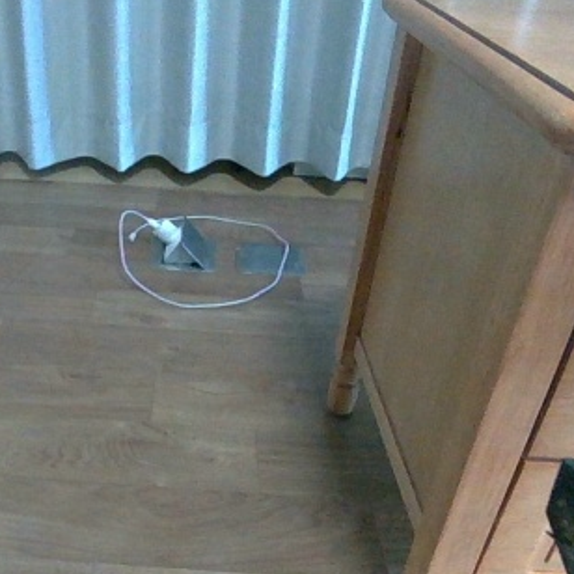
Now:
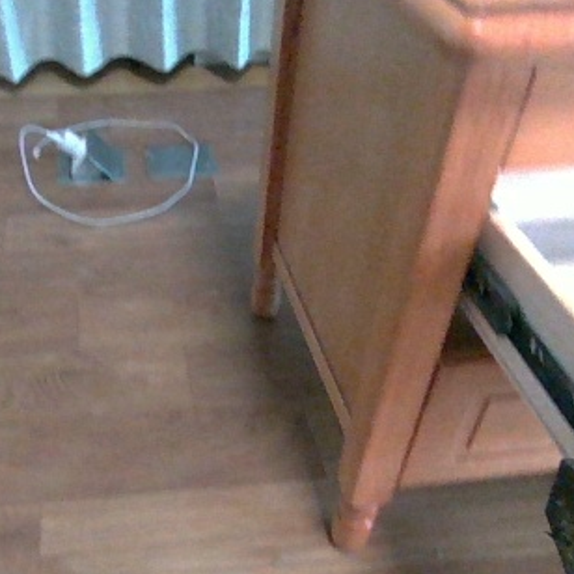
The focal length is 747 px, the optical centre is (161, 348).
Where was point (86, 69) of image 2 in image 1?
[189, 168]
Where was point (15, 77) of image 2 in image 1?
[122, 168]
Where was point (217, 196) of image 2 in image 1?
[302, 295]
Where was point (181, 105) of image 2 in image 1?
[276, 209]
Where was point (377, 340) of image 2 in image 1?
[459, 428]
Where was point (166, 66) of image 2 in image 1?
[266, 172]
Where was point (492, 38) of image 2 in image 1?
out of view
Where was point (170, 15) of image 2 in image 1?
[275, 127]
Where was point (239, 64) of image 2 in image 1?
[337, 177]
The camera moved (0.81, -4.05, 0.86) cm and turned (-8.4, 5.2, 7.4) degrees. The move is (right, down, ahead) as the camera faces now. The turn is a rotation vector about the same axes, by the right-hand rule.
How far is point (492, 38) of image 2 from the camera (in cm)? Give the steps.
Match in image 1: out of view, so can't triangulate
Depth ~ 36.0 cm
